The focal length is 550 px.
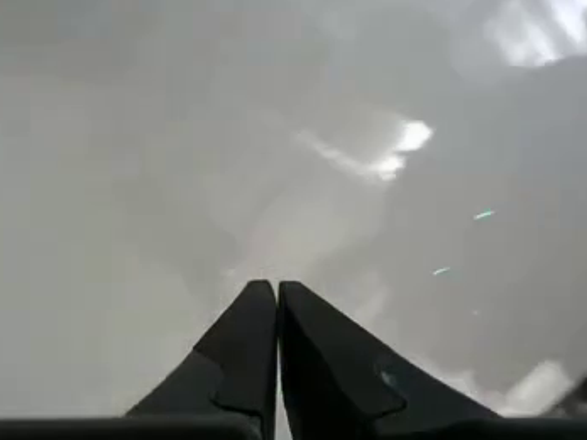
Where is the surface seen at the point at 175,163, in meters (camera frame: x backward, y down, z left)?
(-0.169, -0.018, 0.037)

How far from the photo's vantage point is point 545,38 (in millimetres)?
211

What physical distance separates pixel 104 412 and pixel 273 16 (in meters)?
0.177

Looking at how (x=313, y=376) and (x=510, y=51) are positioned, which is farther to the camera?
(x=510, y=51)

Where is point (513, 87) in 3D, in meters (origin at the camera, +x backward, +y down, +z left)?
(-0.220, -0.051, -0.083)

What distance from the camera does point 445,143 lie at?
0.222 meters

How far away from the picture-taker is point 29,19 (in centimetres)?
12.4

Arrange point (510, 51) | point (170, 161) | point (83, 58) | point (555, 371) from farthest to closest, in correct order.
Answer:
point (555, 371) > point (510, 51) > point (170, 161) > point (83, 58)

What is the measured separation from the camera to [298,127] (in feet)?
0.600

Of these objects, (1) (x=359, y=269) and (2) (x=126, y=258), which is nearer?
(2) (x=126, y=258)

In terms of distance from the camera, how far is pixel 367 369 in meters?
0.071

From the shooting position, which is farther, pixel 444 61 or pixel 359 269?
pixel 359 269

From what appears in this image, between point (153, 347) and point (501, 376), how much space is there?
10.57 inches

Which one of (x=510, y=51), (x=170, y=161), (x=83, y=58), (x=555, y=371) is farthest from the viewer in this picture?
(x=555, y=371)

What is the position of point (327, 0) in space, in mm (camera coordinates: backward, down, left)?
(-160, -63, -9)

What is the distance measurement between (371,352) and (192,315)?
15.0 cm

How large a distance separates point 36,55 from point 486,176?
0.189 m

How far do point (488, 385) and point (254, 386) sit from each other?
0.365 metres

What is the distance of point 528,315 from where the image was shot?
35.2 cm

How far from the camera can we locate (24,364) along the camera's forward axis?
0.190m

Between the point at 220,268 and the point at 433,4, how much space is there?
0.116 m

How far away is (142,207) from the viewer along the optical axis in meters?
0.174

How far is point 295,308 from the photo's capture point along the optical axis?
0.092m
